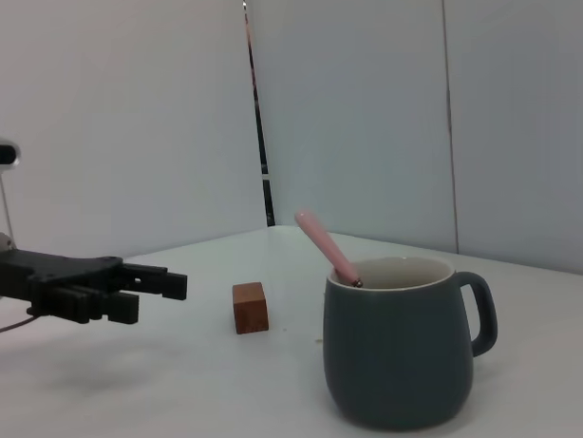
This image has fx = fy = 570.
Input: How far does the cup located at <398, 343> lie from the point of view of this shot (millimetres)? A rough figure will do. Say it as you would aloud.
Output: Three hundred forty-two millimetres
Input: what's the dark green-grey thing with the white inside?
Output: a mug
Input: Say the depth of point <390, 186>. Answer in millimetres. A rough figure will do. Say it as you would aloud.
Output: Seven hundred ninety-five millimetres
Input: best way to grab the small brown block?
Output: Close the jaws on two opposite side faces and lift it straight up.
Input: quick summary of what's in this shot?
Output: A dark green-grey mug with a pink-handled utensil in it sits on a white table near a small brown block, with black gripper parts at the left and pale panels behind.
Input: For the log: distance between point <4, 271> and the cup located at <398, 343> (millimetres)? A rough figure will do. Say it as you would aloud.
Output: Two hundred ninety millimetres
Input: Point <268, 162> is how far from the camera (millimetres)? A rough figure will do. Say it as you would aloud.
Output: One thousand thirty-five millimetres
